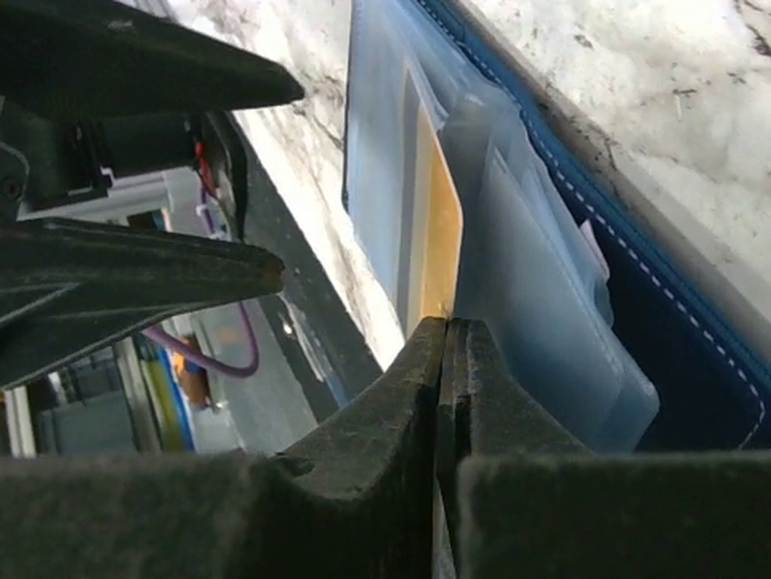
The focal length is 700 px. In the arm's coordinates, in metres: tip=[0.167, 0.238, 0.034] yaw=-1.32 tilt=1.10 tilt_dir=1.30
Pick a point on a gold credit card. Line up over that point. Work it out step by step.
Gold credit card: pixel (443, 223)
Going straight down, the gripper lands at: (544, 300)
Error right in the picture ≈ -0.009 m
Error up in the picture ≈ 0.020 m
Picture right, in the arm's axes = (cos(yaw), sin(yaw)) = (cos(-1.32), sin(-1.32)) = (0.248, -0.969)
Picture up, in the arm's axes = (-sin(yaw), cos(yaw)) = (0.969, 0.248)
Move = error right · picture right + error up · picture up = -0.009 · (0.248, -0.969) + 0.020 · (0.969, 0.248) = (0.017, 0.014) m
Target = tip + move = (0.167, 0.238) + (0.017, 0.014) = (0.184, 0.252) m
Distance to move = √(0.017² + 0.014²) = 0.022 m
Already lined up (within 0.02 m)? 0.022 ≥ 0.02, so no
